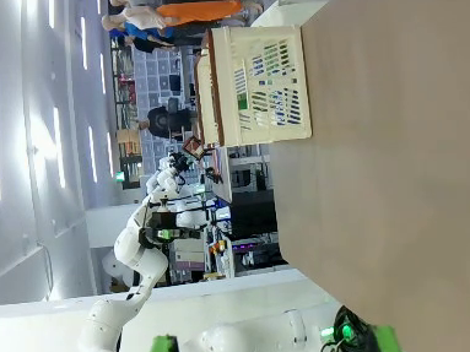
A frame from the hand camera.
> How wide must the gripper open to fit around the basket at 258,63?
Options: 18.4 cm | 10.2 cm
18.4 cm
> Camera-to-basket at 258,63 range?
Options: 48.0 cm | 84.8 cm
84.8 cm
